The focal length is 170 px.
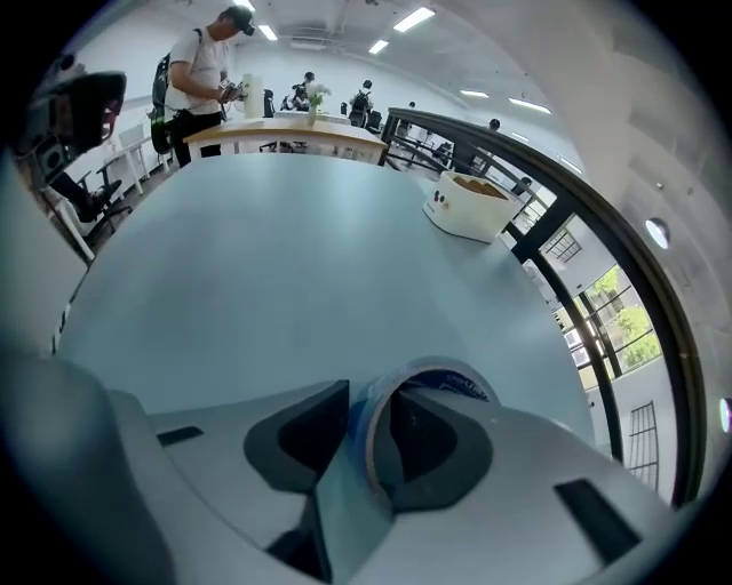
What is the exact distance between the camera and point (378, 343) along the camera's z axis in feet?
0.53

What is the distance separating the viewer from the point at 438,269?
0.25m

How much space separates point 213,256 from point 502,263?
20.39 inches

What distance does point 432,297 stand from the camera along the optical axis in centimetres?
21.3

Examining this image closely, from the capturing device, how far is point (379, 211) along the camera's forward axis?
11.61 inches

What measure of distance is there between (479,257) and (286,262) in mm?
343

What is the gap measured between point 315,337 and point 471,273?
26.4 cm

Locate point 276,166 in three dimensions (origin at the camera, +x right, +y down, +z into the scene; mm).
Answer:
(-213, -302, 317)

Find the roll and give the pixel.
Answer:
(445, 376)

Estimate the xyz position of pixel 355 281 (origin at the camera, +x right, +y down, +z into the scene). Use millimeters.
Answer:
(-15, -17, 195)

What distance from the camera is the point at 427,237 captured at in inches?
11.41

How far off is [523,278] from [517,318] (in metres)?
0.16

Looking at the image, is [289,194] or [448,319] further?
[289,194]

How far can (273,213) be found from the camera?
22.6 cm

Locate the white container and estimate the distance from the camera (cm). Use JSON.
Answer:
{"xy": [469, 207], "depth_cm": 26.2}

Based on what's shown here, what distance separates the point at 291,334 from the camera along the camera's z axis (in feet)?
0.47

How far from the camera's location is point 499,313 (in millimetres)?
234

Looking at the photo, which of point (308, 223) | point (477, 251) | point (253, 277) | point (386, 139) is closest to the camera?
point (253, 277)

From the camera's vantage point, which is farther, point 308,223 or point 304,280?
point 308,223
